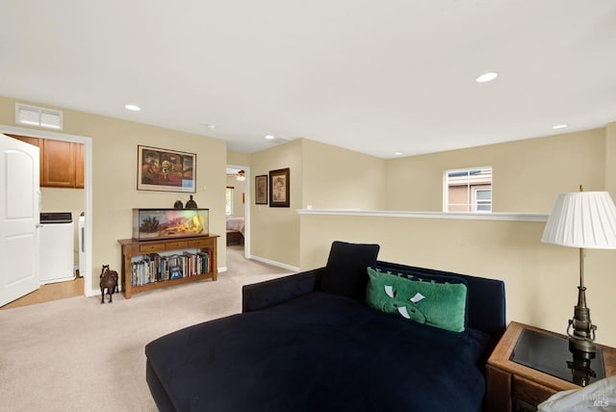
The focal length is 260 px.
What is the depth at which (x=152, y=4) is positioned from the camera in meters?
1.57

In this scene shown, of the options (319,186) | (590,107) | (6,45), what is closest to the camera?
(6,45)

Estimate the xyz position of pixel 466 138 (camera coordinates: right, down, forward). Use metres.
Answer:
(2.83, -1.21, 4.61)

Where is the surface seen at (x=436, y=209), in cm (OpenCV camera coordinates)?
(295, 8, 592)

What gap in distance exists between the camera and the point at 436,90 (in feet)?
8.94

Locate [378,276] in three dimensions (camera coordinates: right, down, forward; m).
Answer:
(0.52, 0.52, 1.88)

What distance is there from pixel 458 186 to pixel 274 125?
4295 millimetres

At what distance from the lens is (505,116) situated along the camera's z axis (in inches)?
137

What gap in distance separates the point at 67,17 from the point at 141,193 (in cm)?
260

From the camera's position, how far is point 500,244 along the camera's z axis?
2.13 m

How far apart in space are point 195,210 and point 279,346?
130 inches

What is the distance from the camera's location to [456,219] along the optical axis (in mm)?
2393

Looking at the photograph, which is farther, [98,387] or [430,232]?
[430,232]

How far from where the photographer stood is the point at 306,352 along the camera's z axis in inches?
50.0

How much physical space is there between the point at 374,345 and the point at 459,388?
1.28 feet

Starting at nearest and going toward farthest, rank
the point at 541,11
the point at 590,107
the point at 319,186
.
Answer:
1. the point at 541,11
2. the point at 590,107
3. the point at 319,186

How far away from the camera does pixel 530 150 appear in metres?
4.58

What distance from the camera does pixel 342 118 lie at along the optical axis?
11.9 feet

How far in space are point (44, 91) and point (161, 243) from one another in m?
2.09

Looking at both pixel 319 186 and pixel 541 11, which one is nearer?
pixel 541 11

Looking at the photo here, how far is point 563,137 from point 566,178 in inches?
27.0

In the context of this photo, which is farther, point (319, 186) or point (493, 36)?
point (319, 186)

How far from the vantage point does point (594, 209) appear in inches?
48.9
